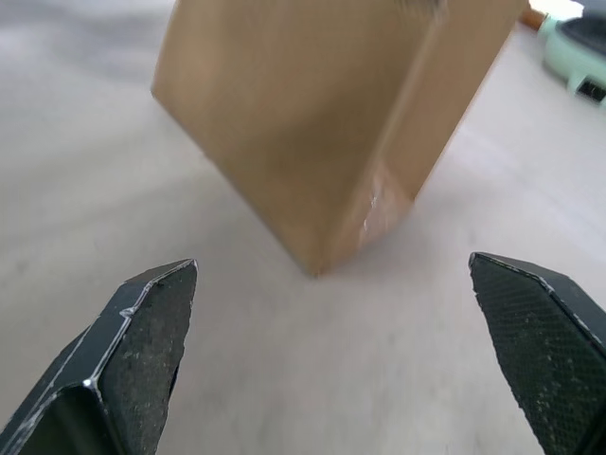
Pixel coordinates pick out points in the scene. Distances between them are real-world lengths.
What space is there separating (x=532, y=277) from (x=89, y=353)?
8.4 centimetres

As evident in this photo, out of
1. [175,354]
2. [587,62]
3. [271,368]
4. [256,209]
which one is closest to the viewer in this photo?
[175,354]

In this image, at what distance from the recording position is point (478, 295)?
0.329 ft

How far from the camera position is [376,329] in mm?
171

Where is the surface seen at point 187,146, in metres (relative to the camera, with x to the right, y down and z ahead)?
(-0.070, -0.051, 0.236)

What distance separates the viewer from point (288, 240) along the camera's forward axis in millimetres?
193

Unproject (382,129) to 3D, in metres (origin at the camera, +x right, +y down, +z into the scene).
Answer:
(0.031, -0.037, 0.141)

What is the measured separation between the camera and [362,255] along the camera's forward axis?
199 mm

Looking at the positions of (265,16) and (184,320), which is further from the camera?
(265,16)

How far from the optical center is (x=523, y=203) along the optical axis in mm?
261

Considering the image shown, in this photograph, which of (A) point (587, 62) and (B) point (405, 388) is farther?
(A) point (587, 62)

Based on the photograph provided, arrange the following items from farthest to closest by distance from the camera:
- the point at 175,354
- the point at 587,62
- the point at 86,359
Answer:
1. the point at 587,62
2. the point at 175,354
3. the point at 86,359

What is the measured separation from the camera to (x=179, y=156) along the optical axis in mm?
229

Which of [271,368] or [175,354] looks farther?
[271,368]

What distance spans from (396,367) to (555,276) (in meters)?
0.101

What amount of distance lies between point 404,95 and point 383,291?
9.5 cm

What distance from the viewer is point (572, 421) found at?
0.212ft

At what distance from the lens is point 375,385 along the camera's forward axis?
155 mm

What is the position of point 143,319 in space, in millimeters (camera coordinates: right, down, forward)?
(-29, 17, 69)

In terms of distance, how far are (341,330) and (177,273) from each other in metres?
0.101

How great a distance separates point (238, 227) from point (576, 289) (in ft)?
0.510

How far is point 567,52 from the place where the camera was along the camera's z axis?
43.3cm

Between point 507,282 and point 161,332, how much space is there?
77 millimetres
